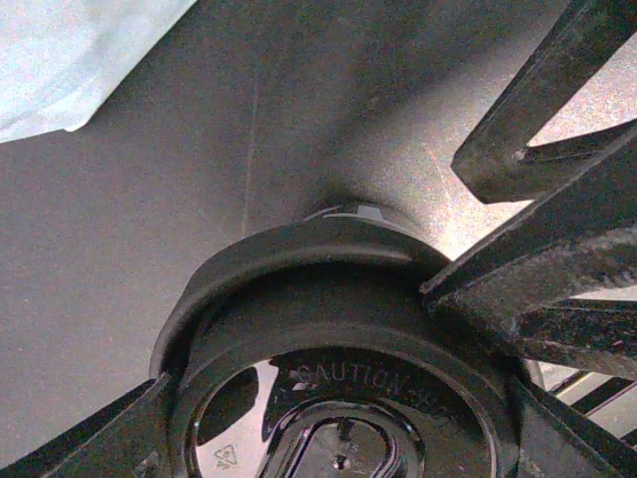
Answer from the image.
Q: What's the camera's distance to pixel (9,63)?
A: I'd estimate 107mm.
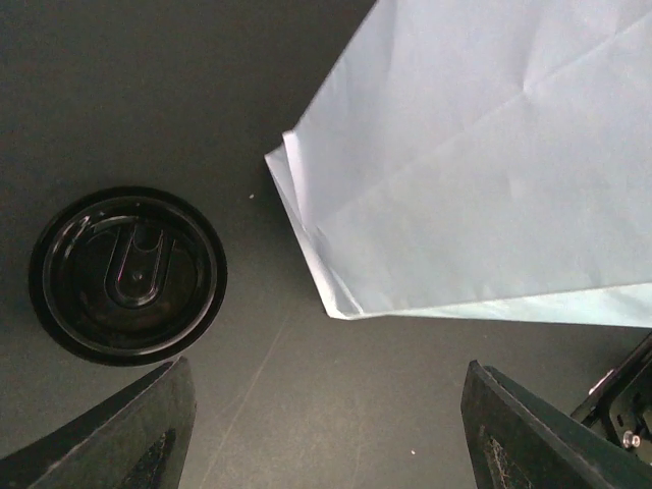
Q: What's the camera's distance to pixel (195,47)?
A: I'd estimate 257mm.
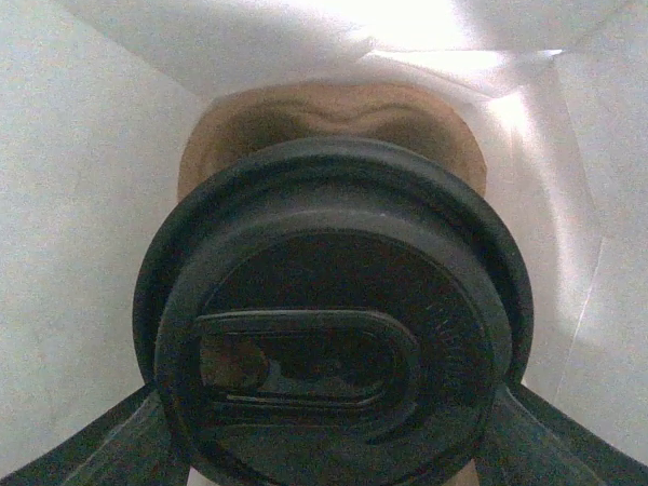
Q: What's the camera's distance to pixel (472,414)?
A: I'd estimate 87mm.
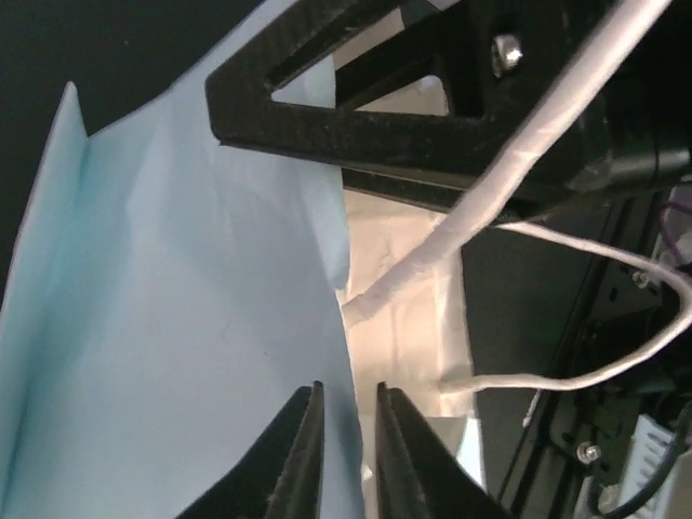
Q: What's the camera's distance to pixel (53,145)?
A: I'd estimate 298mm.
